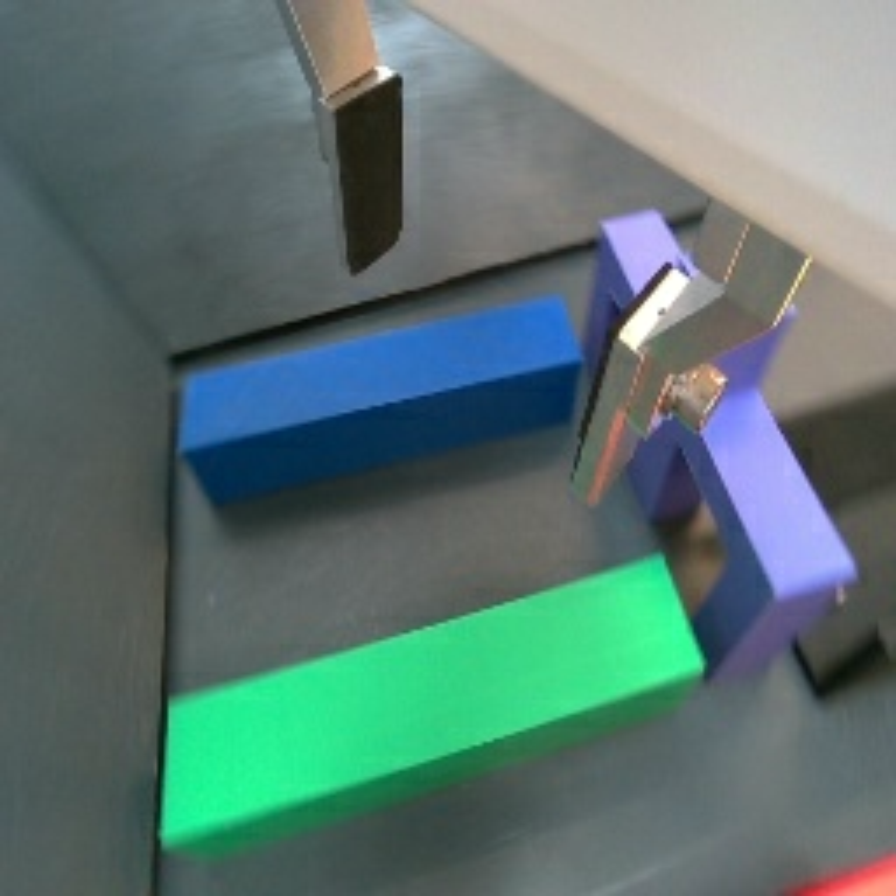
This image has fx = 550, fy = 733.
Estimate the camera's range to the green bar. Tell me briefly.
Roughly 19.8 centimeters.
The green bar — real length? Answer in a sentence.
I'd put the green bar at 19.8 centimeters.
